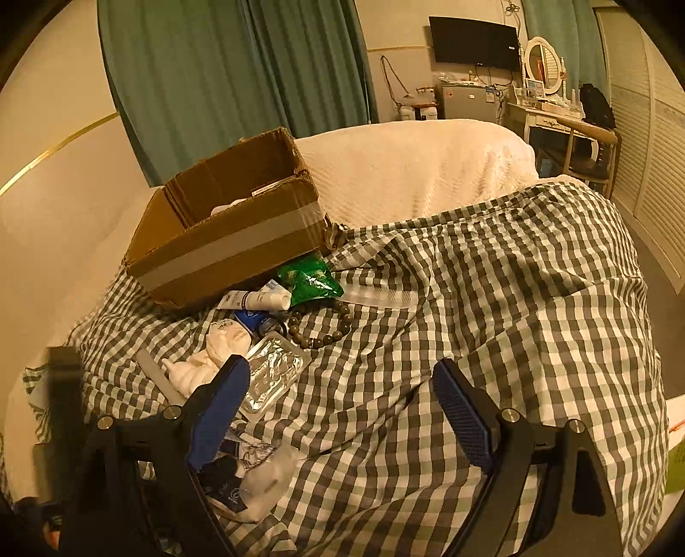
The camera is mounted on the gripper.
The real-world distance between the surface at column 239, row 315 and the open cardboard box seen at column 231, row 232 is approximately 110mm.
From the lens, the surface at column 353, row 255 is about 361mm away.
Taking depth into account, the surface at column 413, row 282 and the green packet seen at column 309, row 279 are 130mm apart.
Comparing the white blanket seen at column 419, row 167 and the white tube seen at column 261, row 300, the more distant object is the white blanket.
